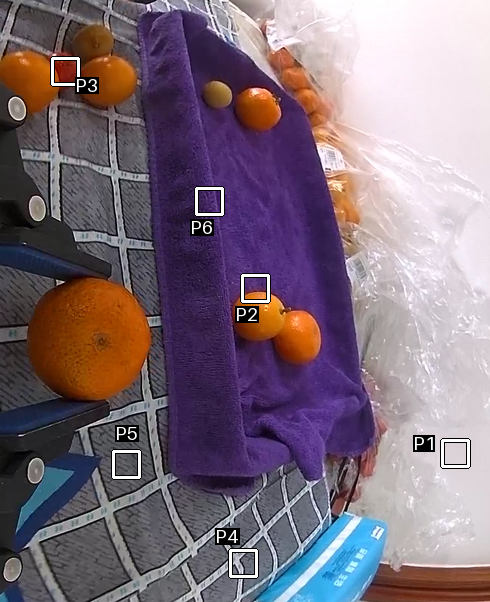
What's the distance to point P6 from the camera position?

around 6.6 inches

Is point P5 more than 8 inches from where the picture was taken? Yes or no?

no

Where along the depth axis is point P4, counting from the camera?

around 6.9 inches

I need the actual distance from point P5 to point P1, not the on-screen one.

around 18.6 inches

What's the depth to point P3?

around 5.1 inches

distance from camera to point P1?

around 15.6 inches

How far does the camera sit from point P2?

around 9.6 inches

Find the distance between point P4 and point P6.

around 8.8 inches

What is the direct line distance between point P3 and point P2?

around 7.3 inches

